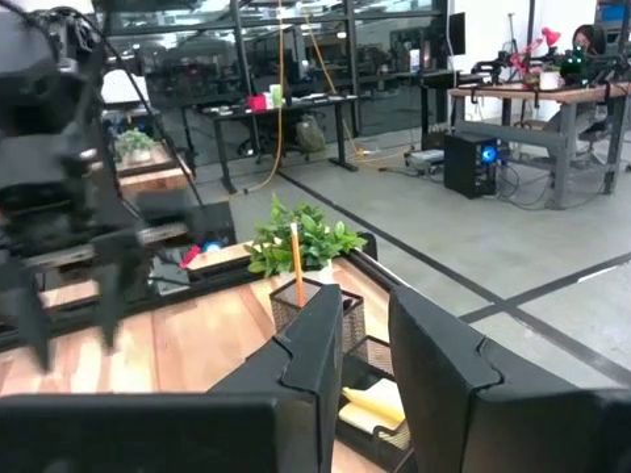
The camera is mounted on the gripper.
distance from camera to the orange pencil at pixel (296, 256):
1.8 ft
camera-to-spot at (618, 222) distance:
9.1 ft
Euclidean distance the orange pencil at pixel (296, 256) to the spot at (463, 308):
5.8 ft
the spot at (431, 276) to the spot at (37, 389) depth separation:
6.1 ft
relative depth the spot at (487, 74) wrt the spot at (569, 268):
3.9 ft
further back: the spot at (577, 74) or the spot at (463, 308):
the spot at (577, 74)
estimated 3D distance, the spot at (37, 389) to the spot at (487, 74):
12.4 ft
